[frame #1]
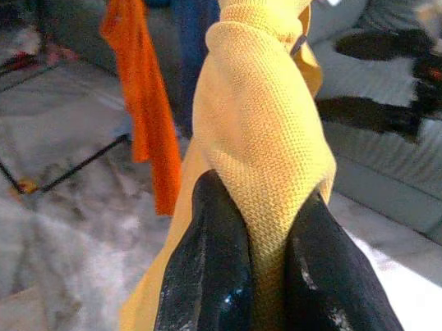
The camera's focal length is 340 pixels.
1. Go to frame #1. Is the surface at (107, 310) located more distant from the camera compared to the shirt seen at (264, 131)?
Yes.
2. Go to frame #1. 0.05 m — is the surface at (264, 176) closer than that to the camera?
No.
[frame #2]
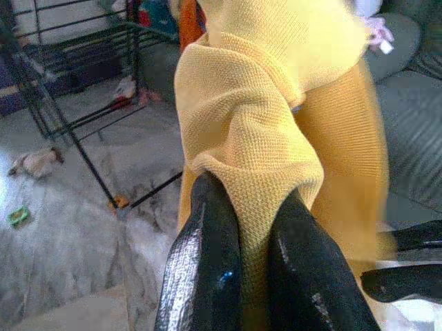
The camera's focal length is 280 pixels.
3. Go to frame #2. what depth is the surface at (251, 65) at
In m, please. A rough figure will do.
0.10
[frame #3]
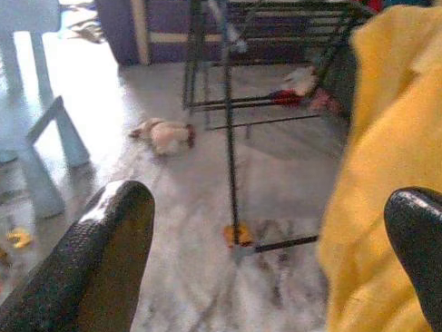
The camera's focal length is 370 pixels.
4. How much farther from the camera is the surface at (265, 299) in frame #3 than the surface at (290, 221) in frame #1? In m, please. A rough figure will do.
0.83
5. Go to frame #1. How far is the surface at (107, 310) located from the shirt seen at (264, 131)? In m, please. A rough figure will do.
0.90
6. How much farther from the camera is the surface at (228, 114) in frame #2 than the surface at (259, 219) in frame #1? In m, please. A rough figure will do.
0.03
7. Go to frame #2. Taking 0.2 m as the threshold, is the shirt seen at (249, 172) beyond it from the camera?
No.
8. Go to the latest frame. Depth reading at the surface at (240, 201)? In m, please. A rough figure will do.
1.17
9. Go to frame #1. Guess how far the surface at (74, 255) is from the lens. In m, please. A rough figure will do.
0.93
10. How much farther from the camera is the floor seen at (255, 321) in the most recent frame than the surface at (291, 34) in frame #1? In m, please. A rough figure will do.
0.75
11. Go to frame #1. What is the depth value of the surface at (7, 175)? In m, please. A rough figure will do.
0.95
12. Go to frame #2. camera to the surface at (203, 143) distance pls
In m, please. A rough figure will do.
0.11
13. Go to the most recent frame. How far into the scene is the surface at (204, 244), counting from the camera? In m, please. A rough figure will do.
1.03
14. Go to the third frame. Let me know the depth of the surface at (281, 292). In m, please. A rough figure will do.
0.91
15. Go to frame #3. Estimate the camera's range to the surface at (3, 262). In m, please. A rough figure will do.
0.97
